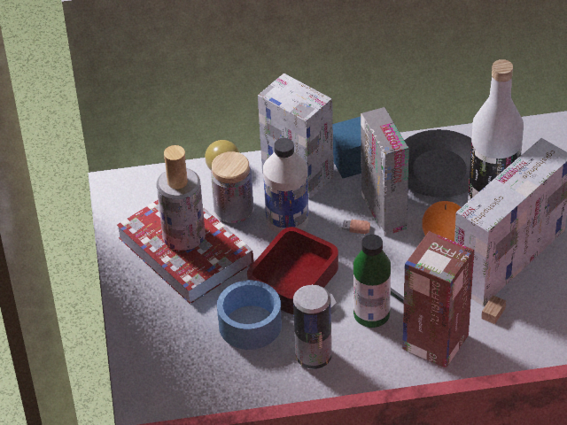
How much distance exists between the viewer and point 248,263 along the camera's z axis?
2.725m

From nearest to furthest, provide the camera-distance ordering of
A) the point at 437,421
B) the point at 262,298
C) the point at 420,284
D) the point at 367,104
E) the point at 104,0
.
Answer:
the point at 437,421, the point at 420,284, the point at 262,298, the point at 104,0, the point at 367,104

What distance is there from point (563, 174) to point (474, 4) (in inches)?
23.95

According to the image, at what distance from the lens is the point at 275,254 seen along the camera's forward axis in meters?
2.722

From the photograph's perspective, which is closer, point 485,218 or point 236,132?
point 485,218

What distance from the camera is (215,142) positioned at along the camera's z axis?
2837mm

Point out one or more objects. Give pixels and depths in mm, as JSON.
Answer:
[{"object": "plate", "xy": [438, 163], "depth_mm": 2860}, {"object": "jar", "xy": [232, 187], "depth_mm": 2724}]

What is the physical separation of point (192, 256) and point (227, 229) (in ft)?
0.244

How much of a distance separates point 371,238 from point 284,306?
0.196 metres

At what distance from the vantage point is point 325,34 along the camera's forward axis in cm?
315.5

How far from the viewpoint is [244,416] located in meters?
2.216

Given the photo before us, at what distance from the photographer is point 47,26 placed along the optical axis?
4412mm

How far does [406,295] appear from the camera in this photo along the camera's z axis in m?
2.513

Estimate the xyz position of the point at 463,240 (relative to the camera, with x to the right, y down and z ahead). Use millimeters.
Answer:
(263, 41, 2592)

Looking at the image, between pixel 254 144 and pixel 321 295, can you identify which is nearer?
pixel 321 295

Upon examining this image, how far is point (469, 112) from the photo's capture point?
3.349m

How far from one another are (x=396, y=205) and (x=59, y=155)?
1543 mm

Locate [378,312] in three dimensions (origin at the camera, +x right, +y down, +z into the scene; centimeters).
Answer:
(14.0, 14.7, 261.1)
